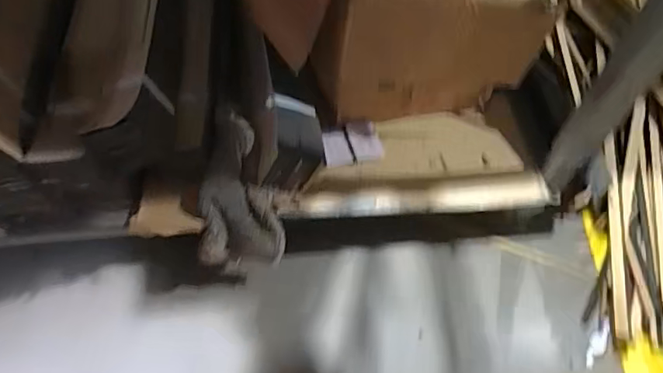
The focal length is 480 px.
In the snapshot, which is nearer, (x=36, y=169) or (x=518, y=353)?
(x=36, y=169)

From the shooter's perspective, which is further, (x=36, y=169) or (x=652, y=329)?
(x=652, y=329)

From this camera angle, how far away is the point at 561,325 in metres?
0.818

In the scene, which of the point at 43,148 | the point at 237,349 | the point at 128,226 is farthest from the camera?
the point at 237,349

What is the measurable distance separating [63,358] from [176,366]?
7.57 inches

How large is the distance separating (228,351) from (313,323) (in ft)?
0.510

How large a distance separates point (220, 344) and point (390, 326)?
30.4cm

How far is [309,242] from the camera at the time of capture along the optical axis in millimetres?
909

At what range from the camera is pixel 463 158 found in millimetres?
843

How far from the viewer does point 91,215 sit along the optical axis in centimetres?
74.8

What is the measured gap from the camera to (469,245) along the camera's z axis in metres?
0.893

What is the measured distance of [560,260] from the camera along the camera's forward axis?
88.1cm

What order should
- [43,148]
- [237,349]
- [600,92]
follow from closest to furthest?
[43,148], [600,92], [237,349]

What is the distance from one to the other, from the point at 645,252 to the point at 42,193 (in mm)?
948

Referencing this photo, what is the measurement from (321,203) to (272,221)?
0.089 m

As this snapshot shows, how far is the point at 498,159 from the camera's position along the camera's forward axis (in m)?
0.855

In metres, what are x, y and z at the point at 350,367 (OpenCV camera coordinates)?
(0.033, 0.316, 0.832)

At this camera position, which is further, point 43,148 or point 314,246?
point 314,246

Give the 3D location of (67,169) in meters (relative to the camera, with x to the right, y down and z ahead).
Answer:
(-0.350, -0.022, 0.633)

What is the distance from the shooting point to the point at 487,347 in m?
0.822

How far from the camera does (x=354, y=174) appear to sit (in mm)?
825

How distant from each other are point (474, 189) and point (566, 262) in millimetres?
249

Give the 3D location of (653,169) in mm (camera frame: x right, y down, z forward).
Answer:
(586, -32, 868)
